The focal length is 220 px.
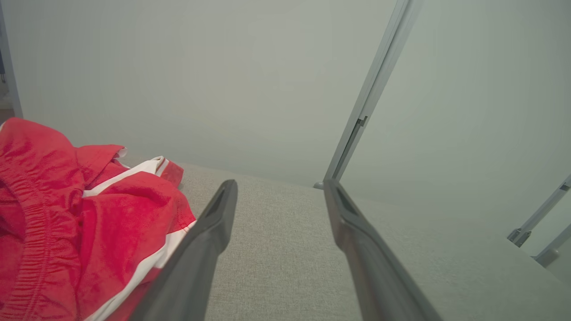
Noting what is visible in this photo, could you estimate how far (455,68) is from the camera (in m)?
0.635

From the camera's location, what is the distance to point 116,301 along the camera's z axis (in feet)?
0.515

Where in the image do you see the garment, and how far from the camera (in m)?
(67, 214), 0.168 m

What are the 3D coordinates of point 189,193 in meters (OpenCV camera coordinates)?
(-0.144, 0.034, 0.328)

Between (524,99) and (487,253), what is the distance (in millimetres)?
608

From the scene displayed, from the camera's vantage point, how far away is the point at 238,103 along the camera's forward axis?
625 mm

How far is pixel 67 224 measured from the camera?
16.3cm

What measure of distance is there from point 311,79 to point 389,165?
0.410 m

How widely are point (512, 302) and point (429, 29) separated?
658 millimetres

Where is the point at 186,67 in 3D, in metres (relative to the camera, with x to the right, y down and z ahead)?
(-0.261, -0.274, 0.569)

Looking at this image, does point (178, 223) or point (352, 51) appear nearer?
point (178, 223)

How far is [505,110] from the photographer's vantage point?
705mm

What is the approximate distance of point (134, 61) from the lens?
0.549 meters

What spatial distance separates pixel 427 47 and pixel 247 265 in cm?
73.4

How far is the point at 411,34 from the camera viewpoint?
0.588m

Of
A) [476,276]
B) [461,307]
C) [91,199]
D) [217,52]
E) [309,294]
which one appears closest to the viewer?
[91,199]

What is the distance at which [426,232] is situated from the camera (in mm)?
445
